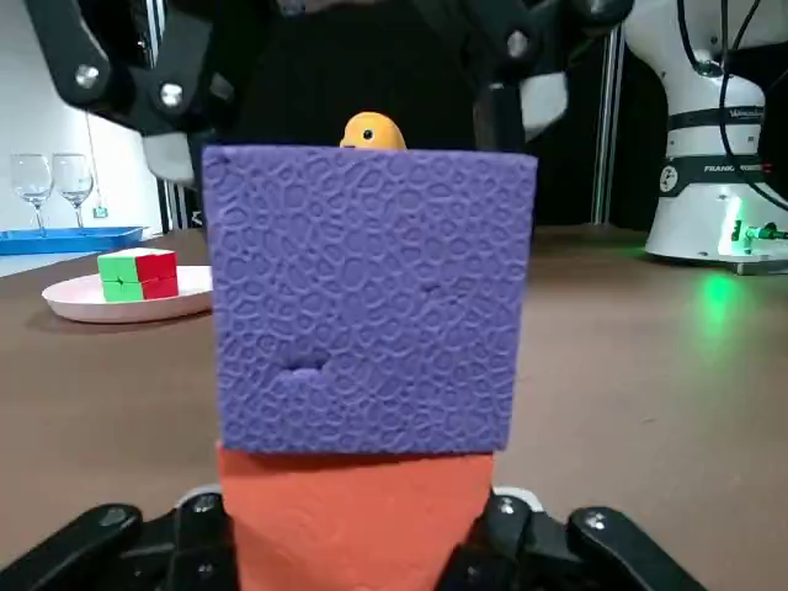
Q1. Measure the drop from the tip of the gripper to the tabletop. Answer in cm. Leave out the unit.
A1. 3.0

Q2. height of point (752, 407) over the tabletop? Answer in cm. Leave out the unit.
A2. 0.0

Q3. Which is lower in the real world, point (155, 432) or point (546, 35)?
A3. point (155, 432)

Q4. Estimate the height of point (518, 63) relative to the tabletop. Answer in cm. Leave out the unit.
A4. 15.2

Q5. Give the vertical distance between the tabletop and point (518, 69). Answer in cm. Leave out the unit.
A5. 15.0

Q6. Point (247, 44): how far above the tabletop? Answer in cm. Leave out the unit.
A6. 16.4

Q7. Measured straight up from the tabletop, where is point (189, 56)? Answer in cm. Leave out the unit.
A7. 15.5

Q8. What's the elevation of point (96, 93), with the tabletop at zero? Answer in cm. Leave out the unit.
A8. 14.1

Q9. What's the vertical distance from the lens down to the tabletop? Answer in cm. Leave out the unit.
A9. 11.7

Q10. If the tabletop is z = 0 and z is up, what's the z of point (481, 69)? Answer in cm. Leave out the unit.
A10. 15.2

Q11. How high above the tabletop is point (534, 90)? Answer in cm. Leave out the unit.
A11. 14.5

